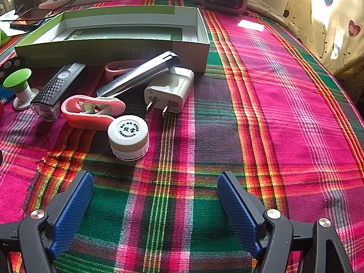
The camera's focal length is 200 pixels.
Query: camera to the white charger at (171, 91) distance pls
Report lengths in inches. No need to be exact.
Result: 6 inches, roughly.
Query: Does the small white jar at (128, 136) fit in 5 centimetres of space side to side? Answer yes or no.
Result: yes
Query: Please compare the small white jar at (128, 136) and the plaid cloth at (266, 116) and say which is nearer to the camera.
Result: The nearer one is the small white jar.
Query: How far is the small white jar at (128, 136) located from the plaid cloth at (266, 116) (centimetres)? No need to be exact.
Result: That's roughly 13 centimetres.
